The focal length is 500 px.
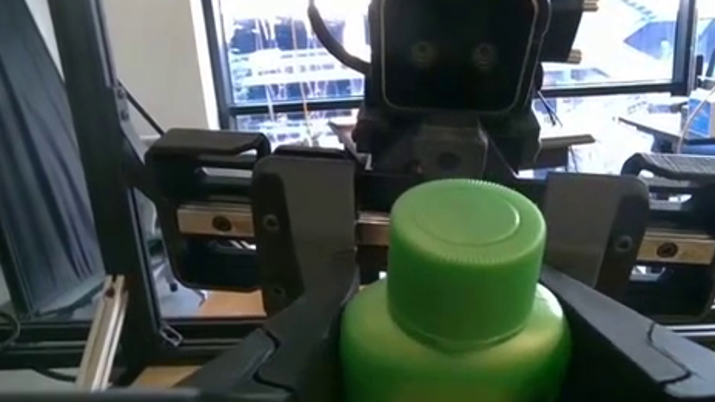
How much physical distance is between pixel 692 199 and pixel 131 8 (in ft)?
10.856

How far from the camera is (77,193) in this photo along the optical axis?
8.782 ft

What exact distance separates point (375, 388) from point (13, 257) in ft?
8.667

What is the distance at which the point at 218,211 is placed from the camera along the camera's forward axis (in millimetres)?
161

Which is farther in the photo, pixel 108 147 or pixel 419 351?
pixel 108 147

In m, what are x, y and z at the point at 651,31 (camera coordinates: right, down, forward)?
(1.936, -1.119, 3.094)

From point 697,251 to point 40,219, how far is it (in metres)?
2.763

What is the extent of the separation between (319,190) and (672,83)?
3.758 metres

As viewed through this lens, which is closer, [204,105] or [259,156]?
[259,156]

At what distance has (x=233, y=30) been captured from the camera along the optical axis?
10.613ft

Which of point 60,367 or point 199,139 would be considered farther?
point 60,367

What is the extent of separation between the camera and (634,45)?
313.3 centimetres

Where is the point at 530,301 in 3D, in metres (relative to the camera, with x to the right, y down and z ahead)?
(0.024, 0.014, 0.068)

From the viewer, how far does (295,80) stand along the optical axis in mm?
3315

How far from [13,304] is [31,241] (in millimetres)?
282

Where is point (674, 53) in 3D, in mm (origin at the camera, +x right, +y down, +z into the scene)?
(2101, -983, 3101)

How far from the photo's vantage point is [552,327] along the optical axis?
0.243ft

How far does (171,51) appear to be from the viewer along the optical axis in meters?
3.002

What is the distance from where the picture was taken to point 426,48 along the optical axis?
5.78 inches

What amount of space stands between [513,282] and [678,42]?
3818mm

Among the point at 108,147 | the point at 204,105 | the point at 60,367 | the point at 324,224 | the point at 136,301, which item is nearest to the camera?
the point at 324,224

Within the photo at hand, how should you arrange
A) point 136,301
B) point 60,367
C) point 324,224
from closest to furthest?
point 324,224, point 136,301, point 60,367

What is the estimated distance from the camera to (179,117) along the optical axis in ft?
10.153
